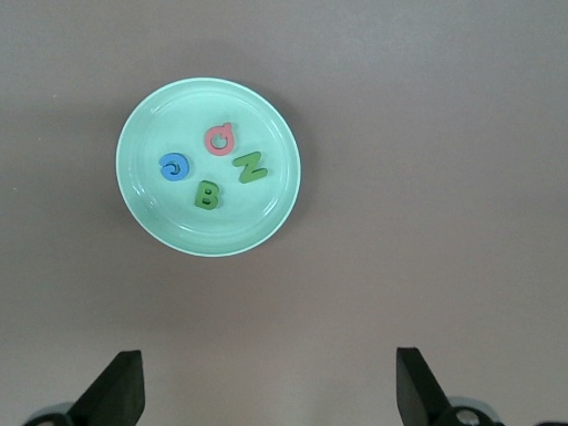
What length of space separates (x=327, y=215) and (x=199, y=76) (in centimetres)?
21.0

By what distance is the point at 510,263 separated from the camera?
1.715 ft

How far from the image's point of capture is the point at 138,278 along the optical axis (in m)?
0.534

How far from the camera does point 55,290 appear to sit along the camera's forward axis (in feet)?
1.775

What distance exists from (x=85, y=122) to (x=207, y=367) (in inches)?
13.49

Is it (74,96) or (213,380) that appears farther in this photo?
(213,380)

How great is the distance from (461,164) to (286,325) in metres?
0.292

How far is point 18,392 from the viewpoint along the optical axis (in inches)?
23.28

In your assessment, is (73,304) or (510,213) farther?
(73,304)

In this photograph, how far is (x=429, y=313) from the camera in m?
0.546

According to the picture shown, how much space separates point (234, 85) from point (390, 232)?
0.247 metres

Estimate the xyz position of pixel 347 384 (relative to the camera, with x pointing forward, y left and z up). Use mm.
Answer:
(583, -86, -232)

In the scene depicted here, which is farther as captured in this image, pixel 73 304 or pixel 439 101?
pixel 73 304

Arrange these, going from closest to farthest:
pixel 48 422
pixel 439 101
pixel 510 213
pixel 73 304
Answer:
pixel 48 422
pixel 439 101
pixel 510 213
pixel 73 304

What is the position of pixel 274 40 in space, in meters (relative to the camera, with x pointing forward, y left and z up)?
(0.443, 0.010, 0.181)

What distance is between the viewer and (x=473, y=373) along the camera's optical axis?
0.576 m

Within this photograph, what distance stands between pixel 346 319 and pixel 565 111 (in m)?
0.354

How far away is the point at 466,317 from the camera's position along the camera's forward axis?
21.55 inches

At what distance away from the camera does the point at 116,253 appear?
1.719ft

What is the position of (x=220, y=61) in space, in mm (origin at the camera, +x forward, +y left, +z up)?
(451, 67, 161)

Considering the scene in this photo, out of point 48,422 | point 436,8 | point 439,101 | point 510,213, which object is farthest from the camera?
point 510,213

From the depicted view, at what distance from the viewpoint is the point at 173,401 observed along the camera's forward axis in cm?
59.4

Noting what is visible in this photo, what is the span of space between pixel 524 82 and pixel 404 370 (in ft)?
1.427
